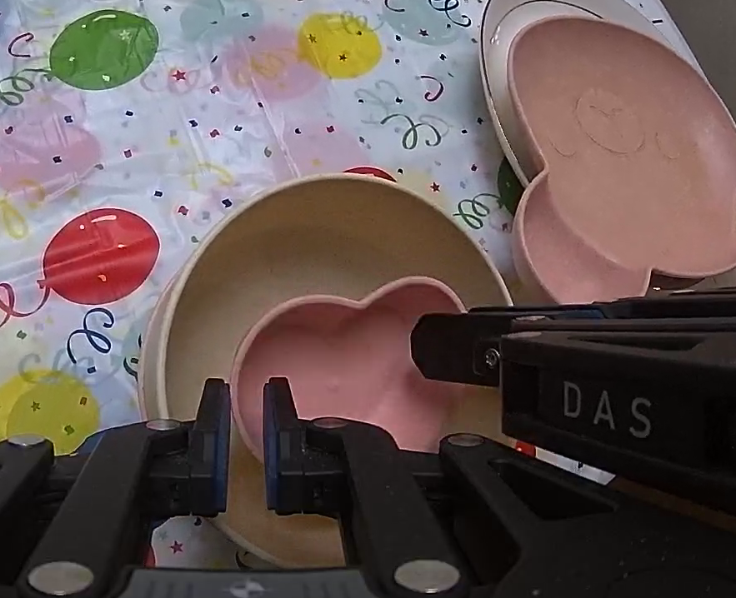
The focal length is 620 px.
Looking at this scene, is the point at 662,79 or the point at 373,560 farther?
the point at 662,79

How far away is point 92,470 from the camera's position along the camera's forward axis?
0.269 ft

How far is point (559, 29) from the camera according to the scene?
312 millimetres

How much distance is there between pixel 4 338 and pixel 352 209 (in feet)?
0.466

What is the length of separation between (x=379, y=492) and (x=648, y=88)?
354mm

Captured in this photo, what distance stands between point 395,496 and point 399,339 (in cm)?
10.9

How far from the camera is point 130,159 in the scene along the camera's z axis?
24.6 cm

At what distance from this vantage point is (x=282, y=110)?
0.279 m

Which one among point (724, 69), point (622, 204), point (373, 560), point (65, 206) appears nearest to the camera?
point (373, 560)

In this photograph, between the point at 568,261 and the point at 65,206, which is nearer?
the point at 65,206

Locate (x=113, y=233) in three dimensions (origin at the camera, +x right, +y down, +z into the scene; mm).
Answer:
(-102, -26, 236)

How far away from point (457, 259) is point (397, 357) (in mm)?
36

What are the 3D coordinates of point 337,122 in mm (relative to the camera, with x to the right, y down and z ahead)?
(-13, -84, 288)

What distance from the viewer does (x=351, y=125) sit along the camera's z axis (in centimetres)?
29.2

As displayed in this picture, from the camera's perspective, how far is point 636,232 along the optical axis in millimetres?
311

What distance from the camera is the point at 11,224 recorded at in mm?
220

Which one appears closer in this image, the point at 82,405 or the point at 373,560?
the point at 373,560

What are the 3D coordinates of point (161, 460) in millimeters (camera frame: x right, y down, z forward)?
(-34, 28, 99)

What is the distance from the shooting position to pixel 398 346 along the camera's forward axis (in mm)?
189

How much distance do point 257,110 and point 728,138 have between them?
29.8 cm

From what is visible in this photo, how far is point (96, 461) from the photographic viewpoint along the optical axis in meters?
0.085

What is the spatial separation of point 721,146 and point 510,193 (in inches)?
6.48

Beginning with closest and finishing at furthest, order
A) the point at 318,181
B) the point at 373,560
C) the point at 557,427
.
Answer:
the point at 373,560
the point at 557,427
the point at 318,181
